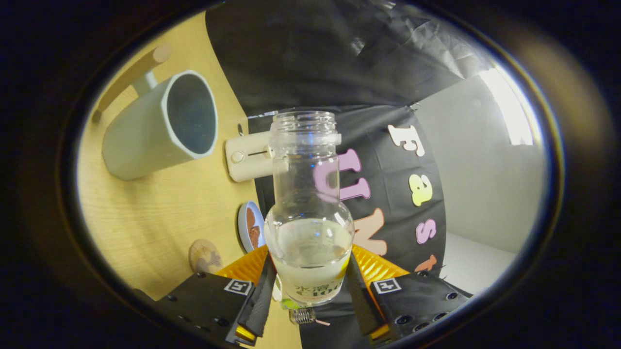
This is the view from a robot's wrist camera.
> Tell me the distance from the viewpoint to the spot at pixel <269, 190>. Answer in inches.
34.1 inches
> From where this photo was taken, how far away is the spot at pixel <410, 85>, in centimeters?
91.3 centimeters
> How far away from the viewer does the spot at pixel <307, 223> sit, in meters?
0.091 meters
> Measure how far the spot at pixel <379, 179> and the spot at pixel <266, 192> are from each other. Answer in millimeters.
727 millimeters
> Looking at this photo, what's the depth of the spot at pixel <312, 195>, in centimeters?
9.3 centimeters
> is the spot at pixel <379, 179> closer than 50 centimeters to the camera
nope
